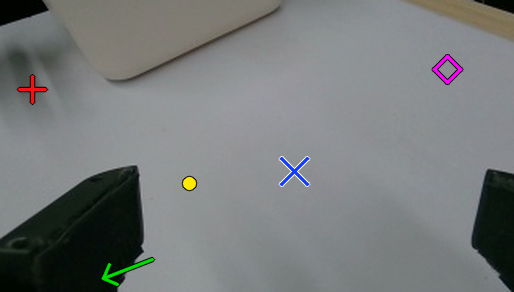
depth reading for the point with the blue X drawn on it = 26 cm.
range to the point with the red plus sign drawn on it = 38 cm.
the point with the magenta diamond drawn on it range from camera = 31 cm.
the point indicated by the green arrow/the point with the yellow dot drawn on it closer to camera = The point indicated by the green arrow.
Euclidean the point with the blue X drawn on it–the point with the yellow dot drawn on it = 8 cm.
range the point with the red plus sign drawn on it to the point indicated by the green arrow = 39 cm.
